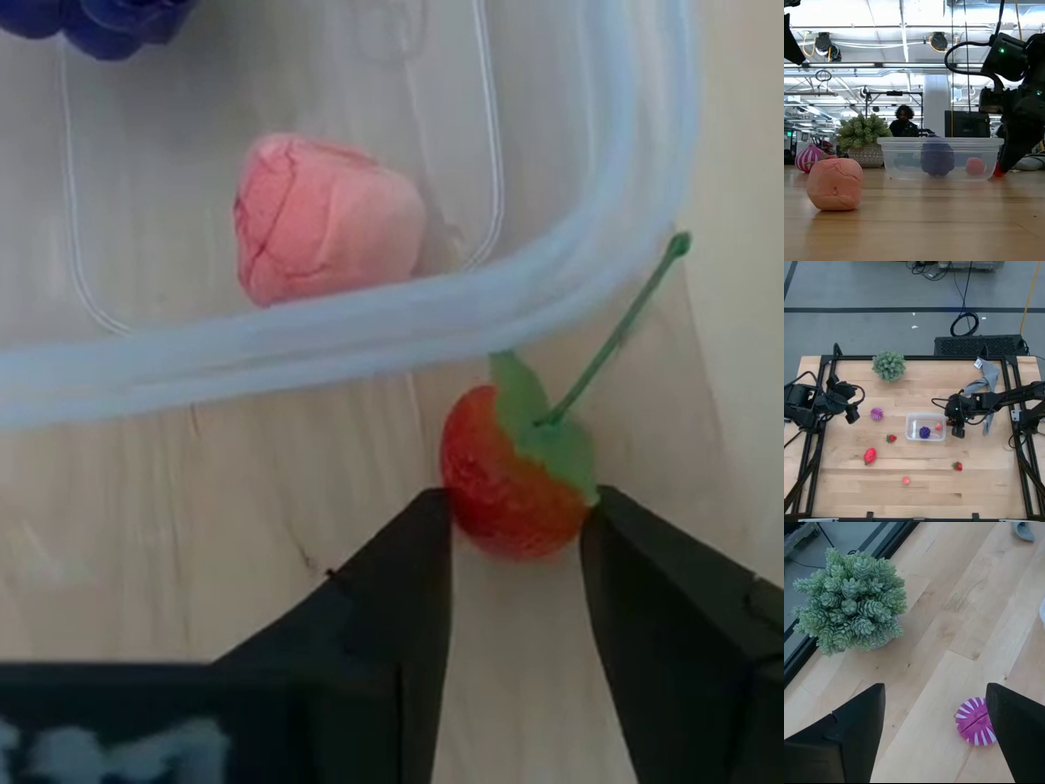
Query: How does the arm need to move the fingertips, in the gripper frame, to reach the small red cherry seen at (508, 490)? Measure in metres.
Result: 0.002 metres to the left, 0.007 metres up, 0.005 metres back.
